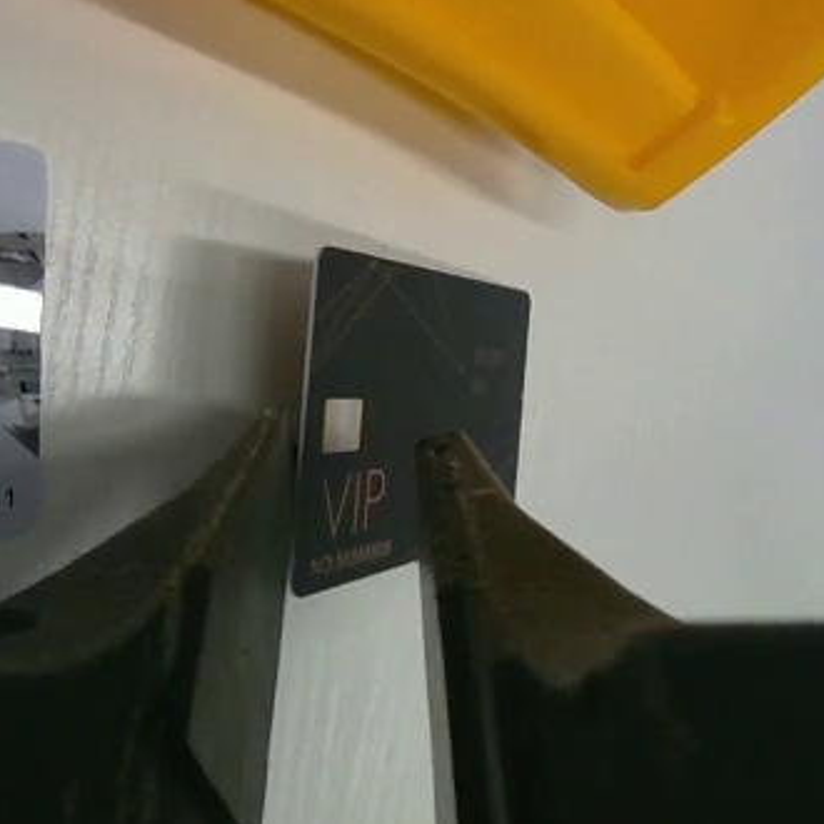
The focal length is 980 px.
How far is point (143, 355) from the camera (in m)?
0.149
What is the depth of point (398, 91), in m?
0.187
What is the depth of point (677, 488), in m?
0.277
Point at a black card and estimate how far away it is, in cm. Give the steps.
Location: (420, 350)
Edges: (401, 563), (423, 269)
Size in pixels = √((423 - 401)² + (563 - 269)²) = 295 px
Actual size ≈ 5.2 cm
Depth = focal length × actual size / size in pixels = 980 × 5.2 / 295 = 17.3 cm
